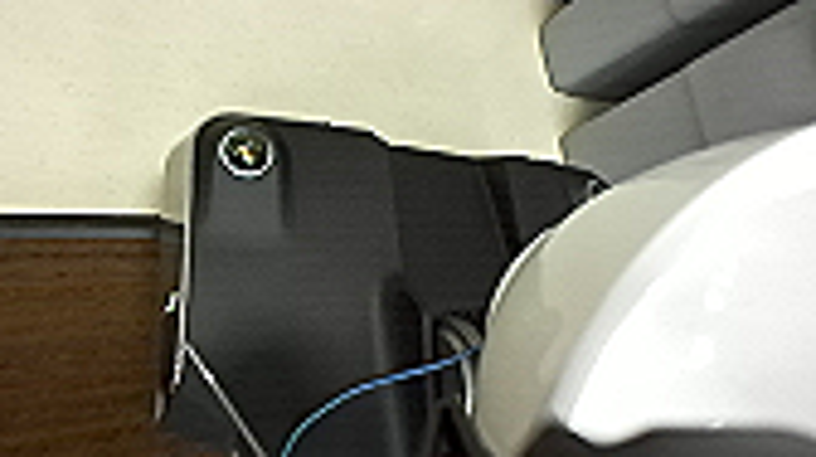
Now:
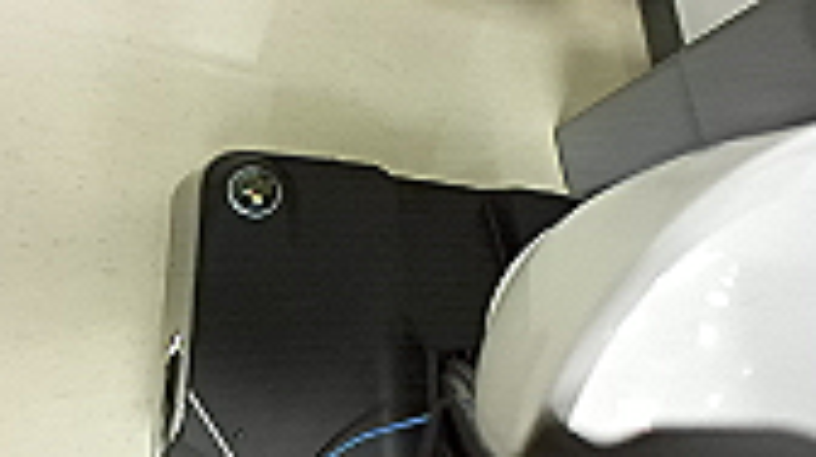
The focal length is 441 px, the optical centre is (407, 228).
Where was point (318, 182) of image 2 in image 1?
[311, 144]
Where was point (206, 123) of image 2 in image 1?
[197, 91]
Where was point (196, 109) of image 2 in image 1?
[187, 76]
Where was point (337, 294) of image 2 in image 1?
[331, 254]
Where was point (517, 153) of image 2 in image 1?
[512, 125]
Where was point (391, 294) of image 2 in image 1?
[385, 255]
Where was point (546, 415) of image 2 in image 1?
on the gripper
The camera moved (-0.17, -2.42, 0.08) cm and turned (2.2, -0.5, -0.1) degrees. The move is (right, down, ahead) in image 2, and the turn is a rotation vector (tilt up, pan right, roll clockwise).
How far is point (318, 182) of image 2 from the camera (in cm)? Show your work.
In image 1: (311, 144)
Lens distortion: small
With the camera's turn undone = (311, 144) rotated by (-2.2, 0.5, 0.1) degrees = (316, 161)
Parallax in y = 161 - 182 = -21 px
Pixels from centre = 161 - 228 = -67 px
Depth = (focal length * move down - pixels from centre * move ahead) / parallax = (441 * (-2.42) - (-67) * 0.08) / (-21) = (-1067.22 - (-5.36)) / (-21) = -1061.86 / (-21) = 50.6 cm
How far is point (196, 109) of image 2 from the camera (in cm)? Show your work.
In image 1: (187, 76)
Lens distortion: small
With the camera's turn undone = (187, 76) rotated by (-2.2, 0.5, 0.1) degrees = (195, 95)
Parallax in y = 95 - 109 = -14 px
Pixels from centre = 95 - 228 = -133 px
Depth = (focal length * move down - pixels from centre * move ahead) / parallax = (441 * (-2.42) - (-133) * 0.08) / (-14) = (-1067.22 - (-10.64)) / (-14) = -1056.58 / (-14) = 75.5 cm
